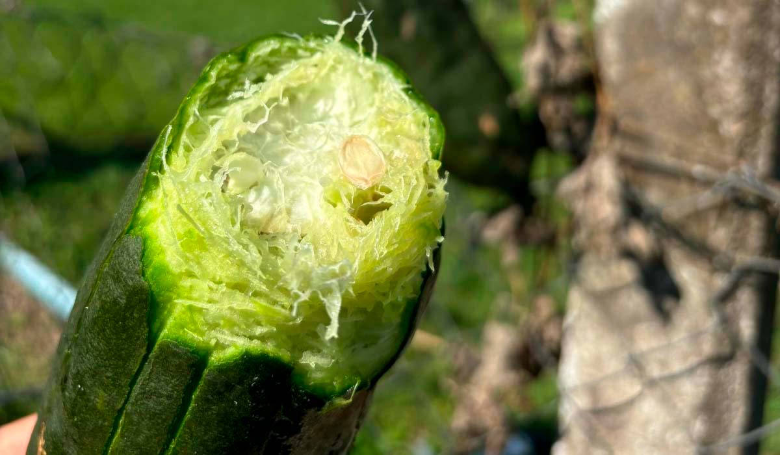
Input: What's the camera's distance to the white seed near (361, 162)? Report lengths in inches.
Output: around 9 inches
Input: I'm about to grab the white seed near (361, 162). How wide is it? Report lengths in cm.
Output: around 1 centimetre
